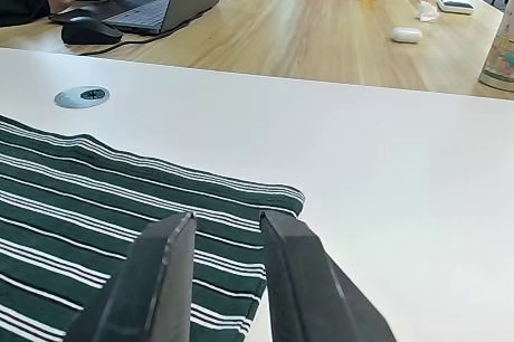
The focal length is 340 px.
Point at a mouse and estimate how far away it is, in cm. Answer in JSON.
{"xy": [82, 30], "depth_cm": 55.0}
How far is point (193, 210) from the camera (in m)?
0.24
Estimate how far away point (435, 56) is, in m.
0.55
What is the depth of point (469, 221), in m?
0.24
